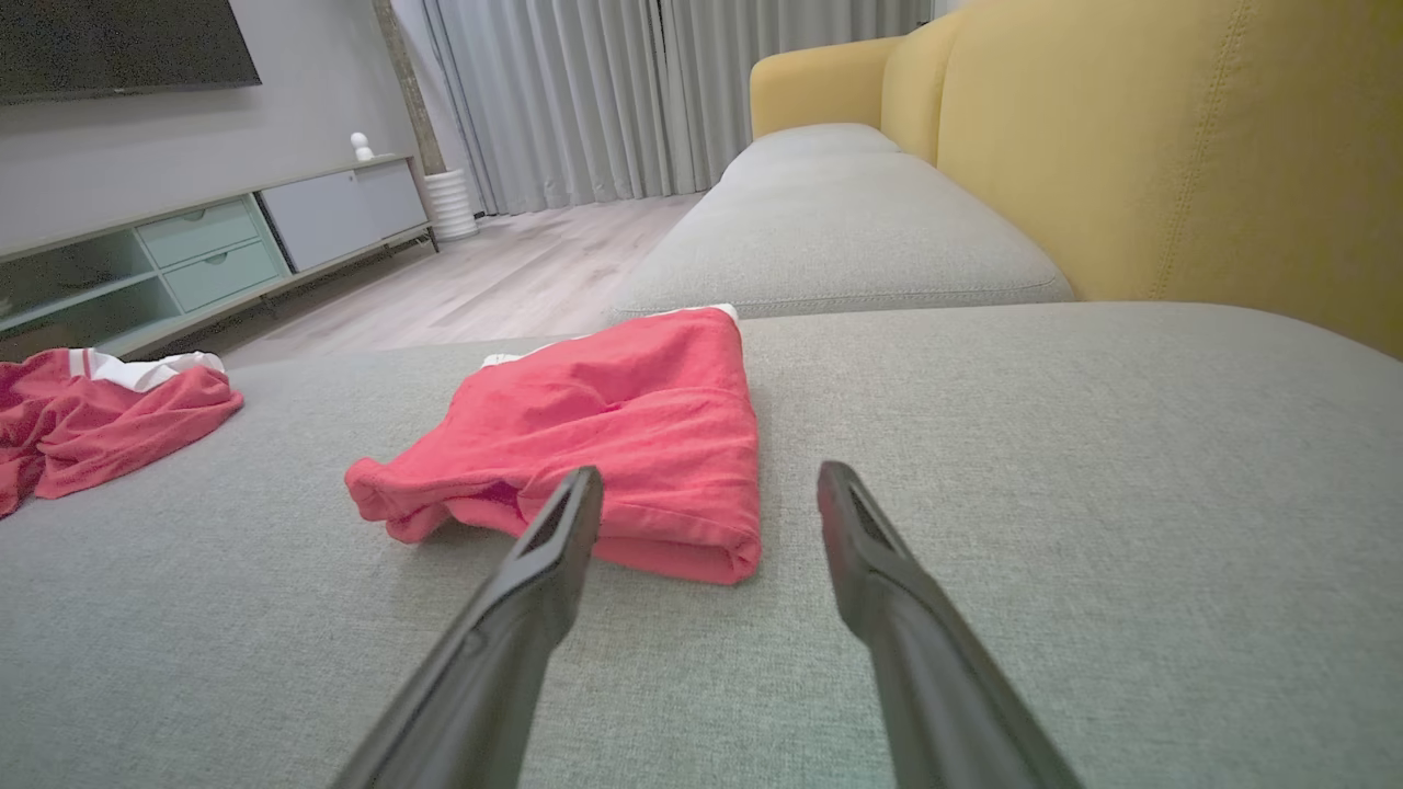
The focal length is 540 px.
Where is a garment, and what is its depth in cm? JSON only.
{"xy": [626, 401], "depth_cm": 26.4}
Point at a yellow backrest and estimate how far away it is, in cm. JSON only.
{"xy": [1171, 129], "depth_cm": 46.0}
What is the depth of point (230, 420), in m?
0.411
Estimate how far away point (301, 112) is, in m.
2.492
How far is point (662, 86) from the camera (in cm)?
327.8
